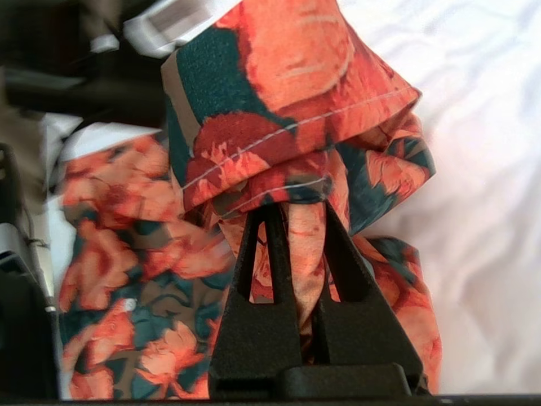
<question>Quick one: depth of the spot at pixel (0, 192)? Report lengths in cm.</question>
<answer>57.0 centimeters</answer>
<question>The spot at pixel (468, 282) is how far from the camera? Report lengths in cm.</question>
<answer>28.3 centimeters</answer>
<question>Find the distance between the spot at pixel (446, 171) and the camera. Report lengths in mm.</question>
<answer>325 millimeters</answer>
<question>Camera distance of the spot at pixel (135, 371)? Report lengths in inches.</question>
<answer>13.3 inches</answer>
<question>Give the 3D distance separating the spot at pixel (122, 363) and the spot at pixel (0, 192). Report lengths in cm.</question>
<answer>41.4 centimeters</answer>
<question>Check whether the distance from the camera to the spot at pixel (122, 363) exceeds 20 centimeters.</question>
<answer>yep</answer>
